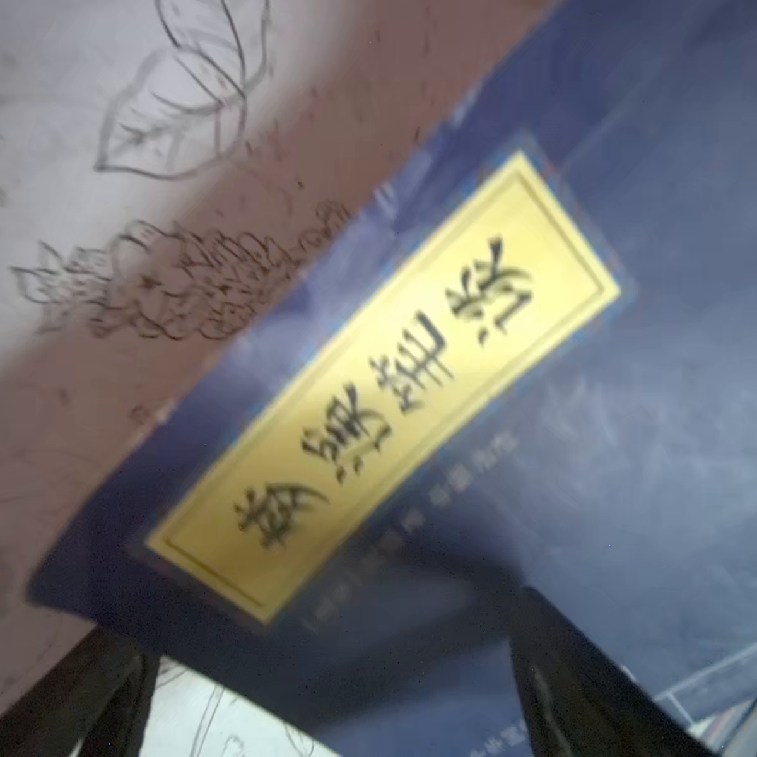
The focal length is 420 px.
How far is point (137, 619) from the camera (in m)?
0.081
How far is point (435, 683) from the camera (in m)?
0.100
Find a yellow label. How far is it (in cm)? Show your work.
Position in the image: (504, 282)
Edges: (190, 575), (571, 220)
Apparent span = √((571 - 190)² + (575 - 220)²) = 521 px
Actual span ≈ 9.1 cm
Distance from the camera = focal length · actual span / apparent span = 420 · 9.1 / 521 = 7.3 cm
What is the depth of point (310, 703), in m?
0.098
